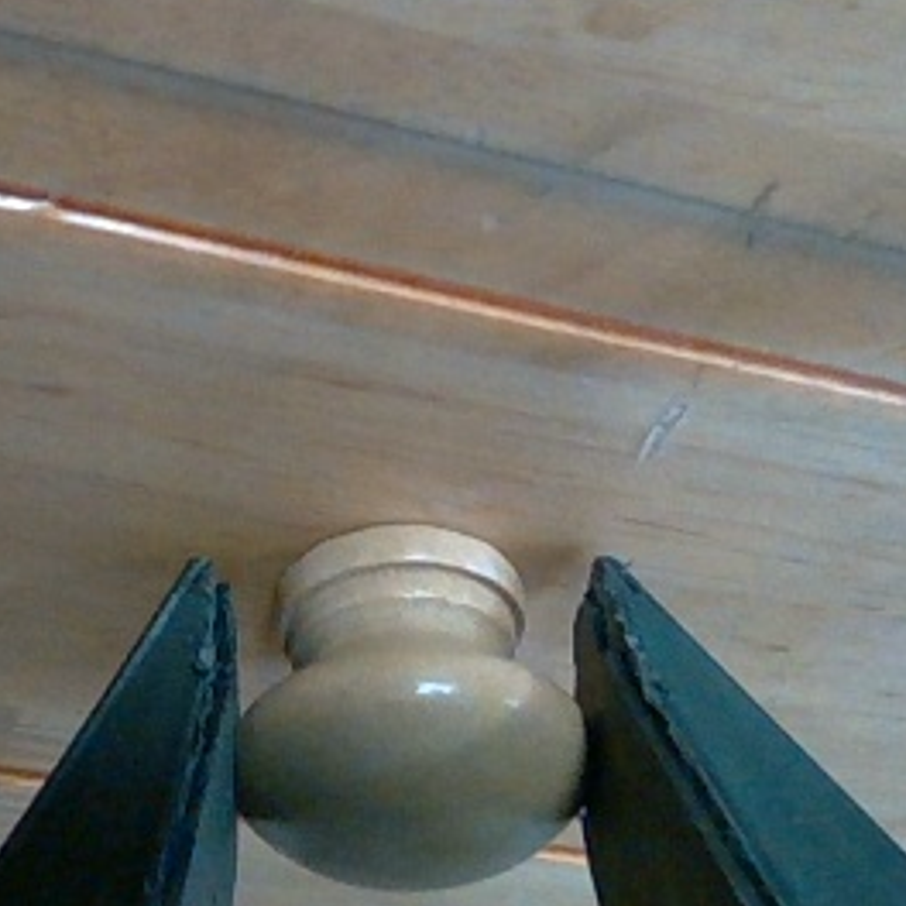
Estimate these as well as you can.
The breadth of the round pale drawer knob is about 2.1 centimeters.
